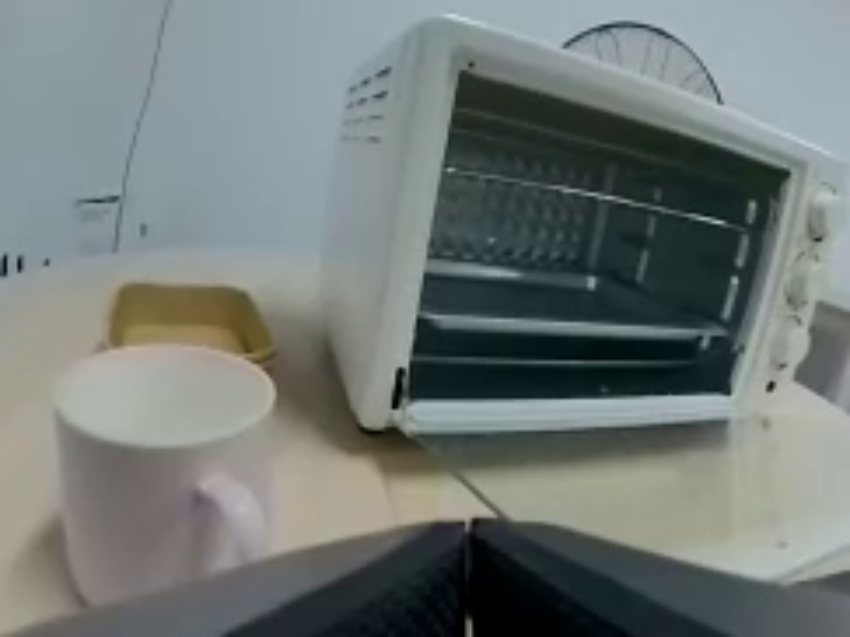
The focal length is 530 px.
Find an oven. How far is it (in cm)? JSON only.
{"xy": [582, 267], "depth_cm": 62.8}
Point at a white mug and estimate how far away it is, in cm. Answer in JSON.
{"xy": [155, 463], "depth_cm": 14.4}
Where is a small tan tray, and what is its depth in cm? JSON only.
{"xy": [194, 313], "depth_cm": 43.2}
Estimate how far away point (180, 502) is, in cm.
14.8
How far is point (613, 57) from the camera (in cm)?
140.6
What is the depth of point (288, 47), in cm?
165.4
